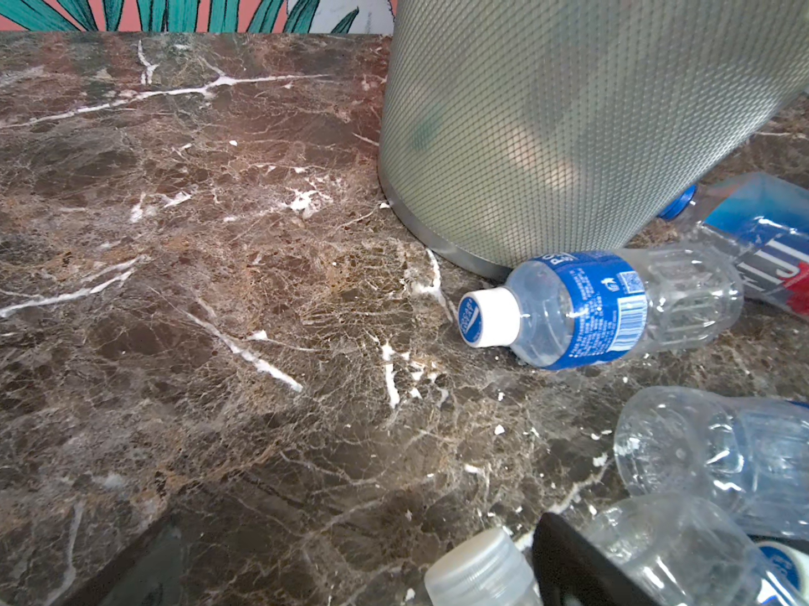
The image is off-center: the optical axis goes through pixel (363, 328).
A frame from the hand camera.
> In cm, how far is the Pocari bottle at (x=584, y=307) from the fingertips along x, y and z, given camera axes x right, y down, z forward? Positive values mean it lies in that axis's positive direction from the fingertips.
(12.0, -5.7, 9.9)
